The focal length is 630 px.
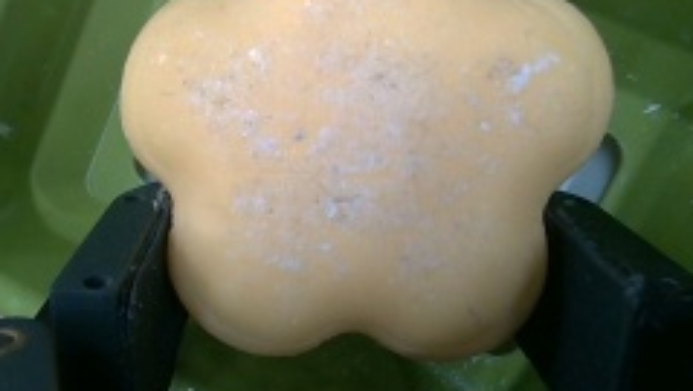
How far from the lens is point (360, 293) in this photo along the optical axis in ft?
0.228

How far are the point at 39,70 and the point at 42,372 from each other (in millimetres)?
63

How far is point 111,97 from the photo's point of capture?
4.47 inches

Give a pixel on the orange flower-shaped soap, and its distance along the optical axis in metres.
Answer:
[366, 114], 0.067 metres

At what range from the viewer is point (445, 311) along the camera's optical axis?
0.231 feet

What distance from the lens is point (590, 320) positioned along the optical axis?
73mm

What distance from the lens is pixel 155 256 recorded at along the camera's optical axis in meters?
0.071

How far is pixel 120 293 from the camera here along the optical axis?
6.2cm

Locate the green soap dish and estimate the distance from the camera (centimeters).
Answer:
(1, 59), 9.4 centimeters

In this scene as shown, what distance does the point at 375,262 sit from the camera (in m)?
0.069

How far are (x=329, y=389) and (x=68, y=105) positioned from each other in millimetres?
68

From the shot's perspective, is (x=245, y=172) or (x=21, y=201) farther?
(x=21, y=201)

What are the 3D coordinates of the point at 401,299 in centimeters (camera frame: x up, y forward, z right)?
(-1.2, 7.0, 0.6)

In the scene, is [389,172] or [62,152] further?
[62,152]

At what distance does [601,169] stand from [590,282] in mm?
41

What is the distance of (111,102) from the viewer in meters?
0.114

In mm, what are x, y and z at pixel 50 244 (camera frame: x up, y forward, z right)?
(-9, 105, -51)

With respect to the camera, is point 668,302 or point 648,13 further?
point 648,13

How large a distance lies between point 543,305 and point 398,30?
0.040 meters
